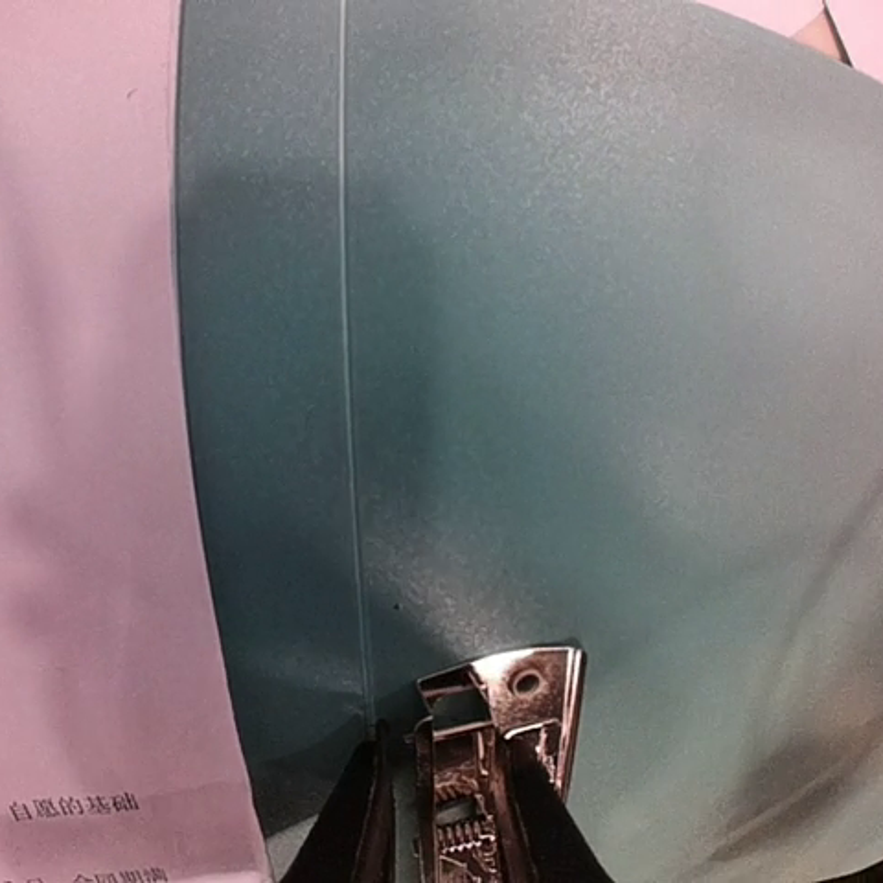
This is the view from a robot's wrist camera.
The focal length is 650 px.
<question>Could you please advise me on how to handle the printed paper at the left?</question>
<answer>Hold it gently by its edges so that it doesn't crease or tear.</answer>
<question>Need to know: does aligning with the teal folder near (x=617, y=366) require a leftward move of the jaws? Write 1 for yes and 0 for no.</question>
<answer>0</answer>
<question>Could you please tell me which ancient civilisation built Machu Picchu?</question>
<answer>The Inca</answer>
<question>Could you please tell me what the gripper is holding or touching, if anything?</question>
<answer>A shiny metal clip</answer>
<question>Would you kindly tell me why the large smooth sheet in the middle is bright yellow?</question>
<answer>It isn't yellow; the large smooth sheet is a blue-green colour.</answer>
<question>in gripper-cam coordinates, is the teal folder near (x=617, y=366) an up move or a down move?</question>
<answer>up</answer>
